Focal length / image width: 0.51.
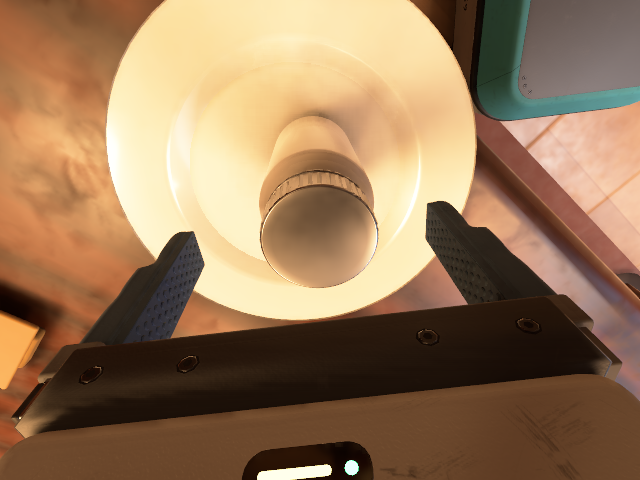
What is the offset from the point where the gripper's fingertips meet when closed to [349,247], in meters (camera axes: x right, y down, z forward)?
(0.016, 0.006, -0.029)

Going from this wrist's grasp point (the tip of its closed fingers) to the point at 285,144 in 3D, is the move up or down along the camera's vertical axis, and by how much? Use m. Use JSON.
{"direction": "up", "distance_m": 0.048}

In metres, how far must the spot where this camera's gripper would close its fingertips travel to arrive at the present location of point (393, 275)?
0.14

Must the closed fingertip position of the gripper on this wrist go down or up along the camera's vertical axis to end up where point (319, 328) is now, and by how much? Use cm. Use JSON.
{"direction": "down", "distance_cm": 2.2}

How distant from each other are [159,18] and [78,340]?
304 mm

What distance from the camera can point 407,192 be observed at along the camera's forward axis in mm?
258

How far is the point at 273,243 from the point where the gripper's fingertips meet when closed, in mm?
34

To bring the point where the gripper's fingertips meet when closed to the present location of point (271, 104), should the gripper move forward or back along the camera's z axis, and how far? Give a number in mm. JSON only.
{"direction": "forward", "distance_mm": 65}

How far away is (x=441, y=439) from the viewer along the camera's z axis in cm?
5.1

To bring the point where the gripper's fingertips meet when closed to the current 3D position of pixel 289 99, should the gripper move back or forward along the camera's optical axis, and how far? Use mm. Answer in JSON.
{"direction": "forward", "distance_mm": 64}

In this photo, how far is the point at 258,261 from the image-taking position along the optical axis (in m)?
0.29

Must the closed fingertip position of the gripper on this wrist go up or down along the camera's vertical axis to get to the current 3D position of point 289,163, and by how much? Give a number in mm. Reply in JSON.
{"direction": "up", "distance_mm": 31}

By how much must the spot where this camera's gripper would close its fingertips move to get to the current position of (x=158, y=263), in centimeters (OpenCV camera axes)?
(-6.1, 1.2, -3.0)

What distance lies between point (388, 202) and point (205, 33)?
0.551ft

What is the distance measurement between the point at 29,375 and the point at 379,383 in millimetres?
446

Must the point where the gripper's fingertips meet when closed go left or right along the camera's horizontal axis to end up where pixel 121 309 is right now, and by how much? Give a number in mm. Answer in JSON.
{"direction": "left", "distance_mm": 61}

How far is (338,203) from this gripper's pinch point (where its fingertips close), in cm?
4.1

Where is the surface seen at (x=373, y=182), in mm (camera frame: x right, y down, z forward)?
(41, -44, 259)

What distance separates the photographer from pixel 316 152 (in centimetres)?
14.8

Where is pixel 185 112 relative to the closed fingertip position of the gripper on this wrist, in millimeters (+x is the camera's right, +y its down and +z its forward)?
(-86, -82, 60)
